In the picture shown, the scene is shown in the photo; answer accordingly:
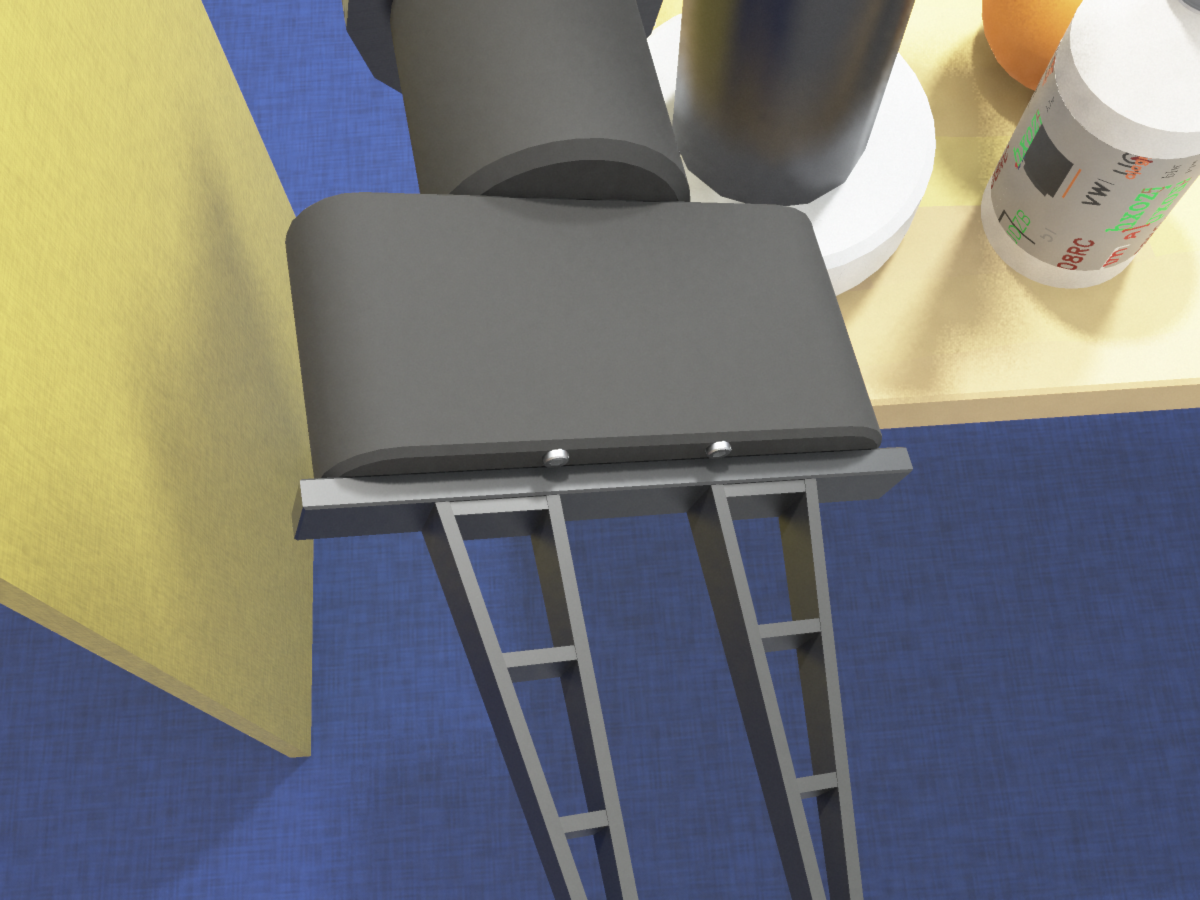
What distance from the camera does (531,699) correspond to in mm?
1234

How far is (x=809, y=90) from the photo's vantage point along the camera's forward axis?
416 millimetres

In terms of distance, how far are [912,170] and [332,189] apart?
42.02 inches

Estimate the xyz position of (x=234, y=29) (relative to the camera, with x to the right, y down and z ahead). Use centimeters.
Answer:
(-44.8, -51.5, 152.7)

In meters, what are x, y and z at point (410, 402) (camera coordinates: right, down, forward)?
(-0.034, -0.009, 0.224)

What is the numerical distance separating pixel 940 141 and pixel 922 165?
0.175 ft

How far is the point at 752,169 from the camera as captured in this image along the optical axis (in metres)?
0.462

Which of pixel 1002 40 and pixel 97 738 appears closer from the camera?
pixel 1002 40

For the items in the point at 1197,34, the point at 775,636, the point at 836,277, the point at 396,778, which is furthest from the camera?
the point at 396,778

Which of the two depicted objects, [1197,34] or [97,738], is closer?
[1197,34]

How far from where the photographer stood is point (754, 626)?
9.30 inches

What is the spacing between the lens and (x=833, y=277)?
48.6cm

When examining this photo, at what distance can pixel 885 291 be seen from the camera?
0.509 meters

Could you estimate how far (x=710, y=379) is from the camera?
248mm

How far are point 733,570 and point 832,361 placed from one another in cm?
5.2

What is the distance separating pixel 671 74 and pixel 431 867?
34.95 inches

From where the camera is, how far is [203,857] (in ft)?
3.879

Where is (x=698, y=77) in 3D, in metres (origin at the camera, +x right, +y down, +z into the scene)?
(0.034, -0.130, 0.436)

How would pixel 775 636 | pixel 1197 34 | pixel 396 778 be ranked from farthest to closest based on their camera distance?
pixel 396 778 → pixel 1197 34 → pixel 775 636

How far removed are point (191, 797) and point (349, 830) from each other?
0.158 m

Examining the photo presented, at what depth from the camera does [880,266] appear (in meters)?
0.507

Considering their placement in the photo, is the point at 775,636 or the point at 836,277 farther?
the point at 836,277

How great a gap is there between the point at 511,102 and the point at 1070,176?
27.4 cm
